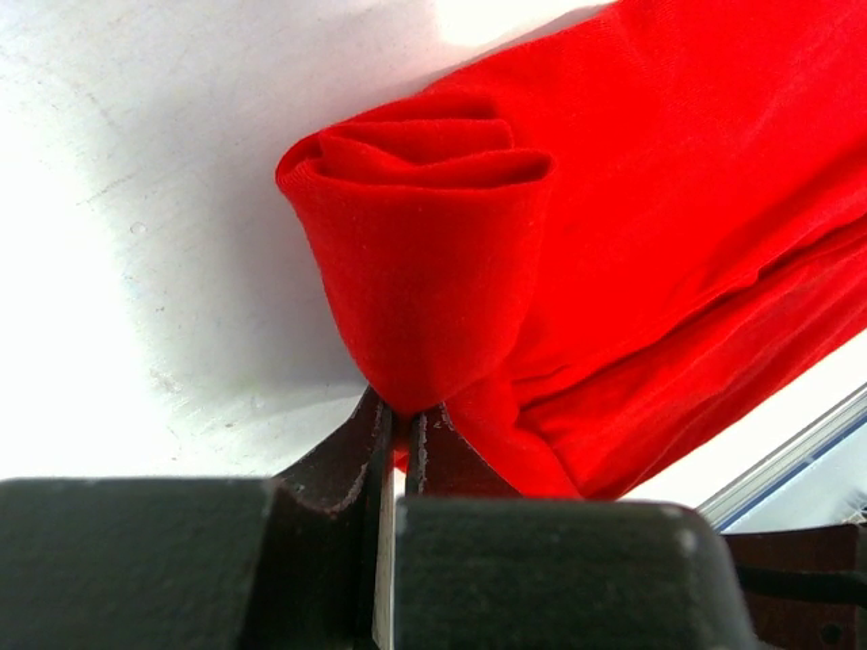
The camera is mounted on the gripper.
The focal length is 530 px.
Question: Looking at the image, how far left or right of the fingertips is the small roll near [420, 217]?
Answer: Right: 0.4 centimeters

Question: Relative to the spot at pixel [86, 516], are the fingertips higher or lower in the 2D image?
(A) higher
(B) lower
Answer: A

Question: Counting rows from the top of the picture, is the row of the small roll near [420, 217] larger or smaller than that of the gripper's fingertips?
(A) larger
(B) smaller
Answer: B

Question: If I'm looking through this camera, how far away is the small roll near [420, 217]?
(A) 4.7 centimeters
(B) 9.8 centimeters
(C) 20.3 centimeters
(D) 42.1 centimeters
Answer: B

